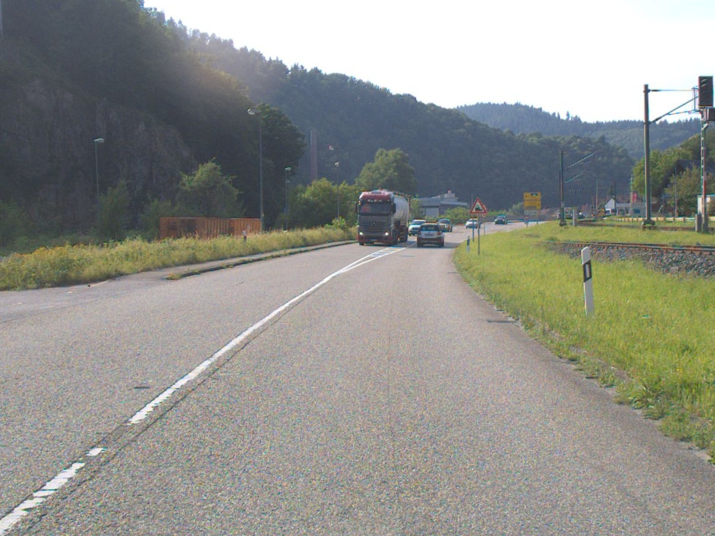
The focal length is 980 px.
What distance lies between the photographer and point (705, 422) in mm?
7247

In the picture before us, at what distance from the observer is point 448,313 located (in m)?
17.6

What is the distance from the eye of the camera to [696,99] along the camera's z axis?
1651 inches

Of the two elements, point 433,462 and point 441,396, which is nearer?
point 433,462

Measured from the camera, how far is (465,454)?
672 centimetres

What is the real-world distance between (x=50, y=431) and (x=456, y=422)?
10.2 feet

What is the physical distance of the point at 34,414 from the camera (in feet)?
26.5

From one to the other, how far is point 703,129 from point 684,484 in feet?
127

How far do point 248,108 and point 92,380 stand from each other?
51.8 meters

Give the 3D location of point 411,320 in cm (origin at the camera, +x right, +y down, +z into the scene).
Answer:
(90, 84, 1630)

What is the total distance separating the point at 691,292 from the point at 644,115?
3699cm

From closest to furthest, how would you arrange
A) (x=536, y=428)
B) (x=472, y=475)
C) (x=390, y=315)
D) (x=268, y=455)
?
(x=472, y=475) → (x=268, y=455) → (x=536, y=428) → (x=390, y=315)

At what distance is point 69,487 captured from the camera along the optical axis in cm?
583

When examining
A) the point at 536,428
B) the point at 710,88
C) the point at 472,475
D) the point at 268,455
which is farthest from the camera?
the point at 710,88

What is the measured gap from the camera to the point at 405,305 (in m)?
19.3

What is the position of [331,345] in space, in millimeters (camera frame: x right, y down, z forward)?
(-343, 965, 12840)

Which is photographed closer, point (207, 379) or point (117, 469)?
point (117, 469)

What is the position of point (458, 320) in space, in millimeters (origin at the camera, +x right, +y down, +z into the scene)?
(1692, 843, 16343)

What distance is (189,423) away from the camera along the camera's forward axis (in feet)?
25.8

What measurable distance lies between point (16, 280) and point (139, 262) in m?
4.88

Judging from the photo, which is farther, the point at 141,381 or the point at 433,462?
the point at 141,381

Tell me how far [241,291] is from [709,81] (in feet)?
88.4

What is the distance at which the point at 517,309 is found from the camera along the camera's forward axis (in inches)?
673
